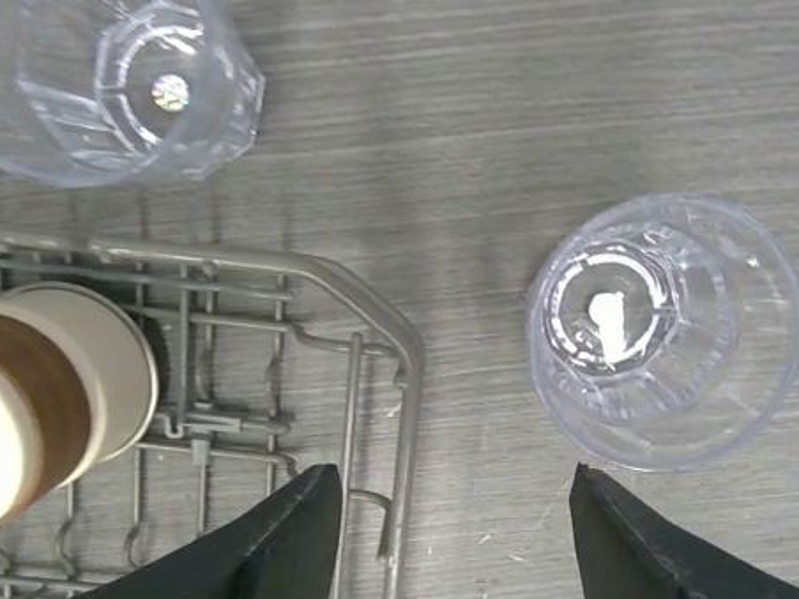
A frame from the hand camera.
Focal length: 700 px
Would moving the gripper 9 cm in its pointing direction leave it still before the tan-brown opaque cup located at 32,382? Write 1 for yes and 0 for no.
0

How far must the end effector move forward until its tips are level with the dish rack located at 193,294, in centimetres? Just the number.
13.5

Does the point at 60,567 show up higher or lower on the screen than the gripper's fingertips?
lower

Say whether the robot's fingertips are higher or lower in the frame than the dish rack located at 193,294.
lower

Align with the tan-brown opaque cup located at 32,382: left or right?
left

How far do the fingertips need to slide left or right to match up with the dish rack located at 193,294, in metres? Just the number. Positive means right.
-0.110

